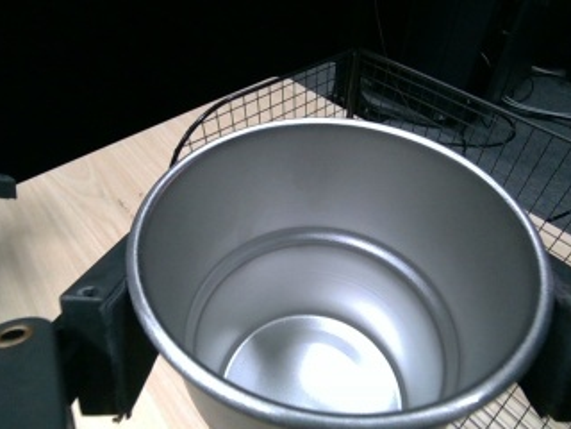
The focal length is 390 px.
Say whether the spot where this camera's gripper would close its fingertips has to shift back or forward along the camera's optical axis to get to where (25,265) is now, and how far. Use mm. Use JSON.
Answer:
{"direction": "forward", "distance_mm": 277}

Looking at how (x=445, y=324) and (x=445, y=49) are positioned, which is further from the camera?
(x=445, y=49)

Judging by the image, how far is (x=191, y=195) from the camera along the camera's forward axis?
0.080 metres

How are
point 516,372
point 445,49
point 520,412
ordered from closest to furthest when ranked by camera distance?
1. point 516,372
2. point 520,412
3. point 445,49

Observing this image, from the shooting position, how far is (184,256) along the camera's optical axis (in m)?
0.082

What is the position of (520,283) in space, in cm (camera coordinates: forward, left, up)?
(6.7, -4.0, -1.2)

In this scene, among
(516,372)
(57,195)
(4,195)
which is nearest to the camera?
(516,372)

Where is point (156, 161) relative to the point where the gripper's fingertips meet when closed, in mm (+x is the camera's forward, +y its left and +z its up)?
(390, 176, 75)

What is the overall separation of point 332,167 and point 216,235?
32 millimetres

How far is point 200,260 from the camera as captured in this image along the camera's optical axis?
0.088 meters

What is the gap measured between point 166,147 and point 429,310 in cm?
48.7

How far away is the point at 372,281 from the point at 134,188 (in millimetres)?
420

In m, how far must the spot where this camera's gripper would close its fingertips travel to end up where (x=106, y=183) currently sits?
0.430

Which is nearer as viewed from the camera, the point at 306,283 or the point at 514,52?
the point at 306,283

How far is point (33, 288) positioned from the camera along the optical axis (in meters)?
0.370

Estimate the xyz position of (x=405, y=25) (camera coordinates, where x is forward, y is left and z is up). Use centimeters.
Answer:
(153.5, -47.7, 74.7)

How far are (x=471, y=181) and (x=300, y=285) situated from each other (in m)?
0.051

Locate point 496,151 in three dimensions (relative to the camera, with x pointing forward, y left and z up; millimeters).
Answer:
(1457, -793, 238)

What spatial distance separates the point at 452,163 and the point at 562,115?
1.907m

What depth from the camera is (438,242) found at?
8.9 centimetres

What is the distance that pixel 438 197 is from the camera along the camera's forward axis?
0.280ft

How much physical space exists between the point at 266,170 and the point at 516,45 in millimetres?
1754

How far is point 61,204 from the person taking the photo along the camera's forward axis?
450 mm

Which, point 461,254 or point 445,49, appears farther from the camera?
point 445,49

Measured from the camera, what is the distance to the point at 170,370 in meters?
0.315

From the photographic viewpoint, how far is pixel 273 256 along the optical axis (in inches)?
4.06

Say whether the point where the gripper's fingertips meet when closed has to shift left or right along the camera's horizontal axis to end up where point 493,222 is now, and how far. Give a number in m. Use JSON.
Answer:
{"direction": "right", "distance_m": 0.032}
